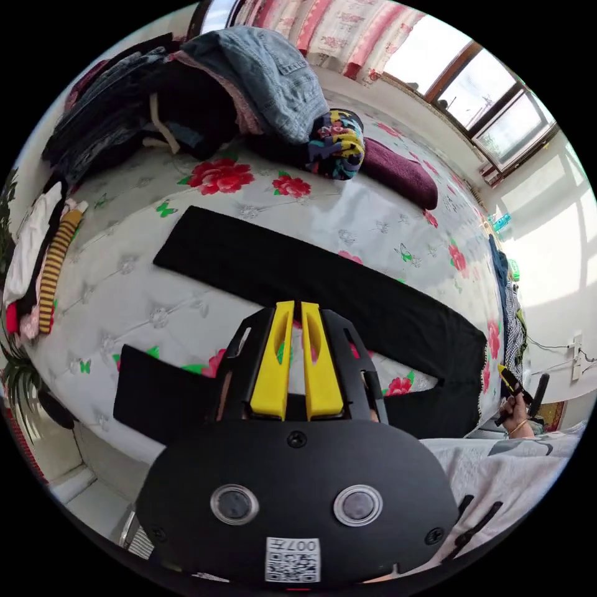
Q: Which is the far one, point (447, 334) or point (320, 267)?
A: point (447, 334)
Q: does point (411, 199) sit closer to the lens than point (148, 283) does
Write 1 for yes and 0 for no.
A: 0
Q: Tell which is farther away: point (230, 203) or point (416, 285).
A: point (416, 285)
Q: the depth at point (300, 384)? In inches, please. Number only.
A: 9.8
Q: Could you work out the distance between point (230, 203) and point (411, 199)? In inches, please. Number only.
A: 22.7
Q: Calculate the distance from point (416, 285) to point (447, 334). In inches, please. Number only.
A: 6.3
